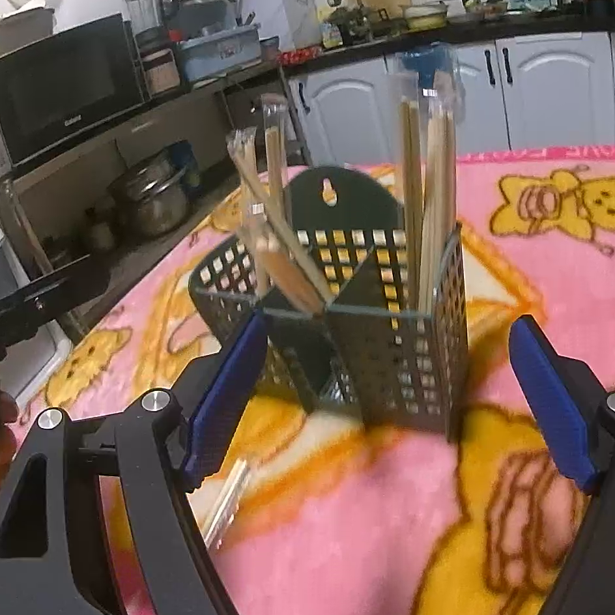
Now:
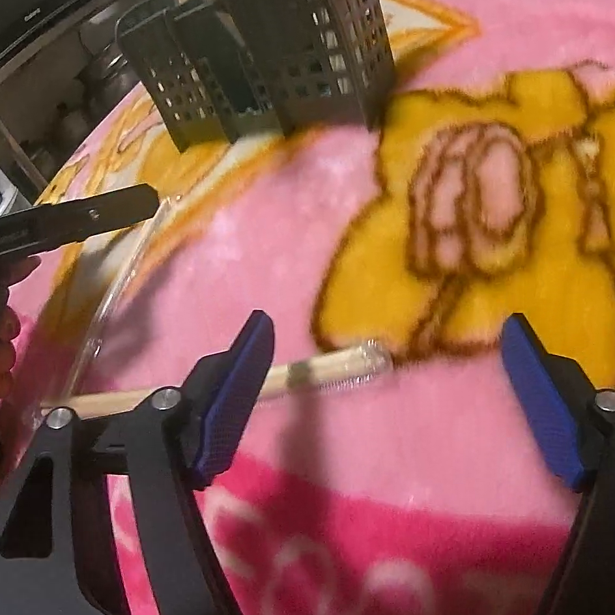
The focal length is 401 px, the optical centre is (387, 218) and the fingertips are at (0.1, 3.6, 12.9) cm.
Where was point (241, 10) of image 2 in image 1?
[341, 334]
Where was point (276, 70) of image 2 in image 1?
[368, 383]
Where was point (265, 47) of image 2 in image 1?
[361, 367]
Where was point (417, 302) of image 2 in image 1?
[491, 609]
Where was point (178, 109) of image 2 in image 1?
[253, 373]
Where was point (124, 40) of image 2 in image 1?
[198, 296]
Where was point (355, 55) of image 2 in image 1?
[447, 388]
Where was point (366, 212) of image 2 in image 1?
[451, 533]
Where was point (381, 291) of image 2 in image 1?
[464, 599]
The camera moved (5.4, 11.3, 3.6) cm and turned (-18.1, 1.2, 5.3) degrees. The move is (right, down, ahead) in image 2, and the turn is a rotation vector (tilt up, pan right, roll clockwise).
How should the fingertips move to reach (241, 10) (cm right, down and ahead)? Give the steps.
In image 1: (341, 334)
Lens distortion: too large to triangulate
Depth by eye ≈ 18.8 cm
Right of the camera ≈ -8.0 cm
Down from the camera ≈ -11.4 cm
From the fingertips = (right, down, depth) − fingertips = (-8.0, -11.4, 18.8) − (0.1, 3.6, 12.9) = (-8.1, -15.0, 5.9) cm
Would closing now pinch that exact spot? no
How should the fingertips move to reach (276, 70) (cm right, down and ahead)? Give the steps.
In image 1: (368, 383)
Lens distortion: too large to triangulate
Depth by eye ≈ 21.6 cm
Right of the camera ≈ -6.5 cm
Down from the camera ≈ -8.7 cm
From the fingertips = (right, down, depth) − fingertips = (-6.5, -8.7, 21.6) − (0.1, 3.6, 12.9) = (-6.6, -12.3, 8.7) cm
Would closing now pinch that exact spot? no
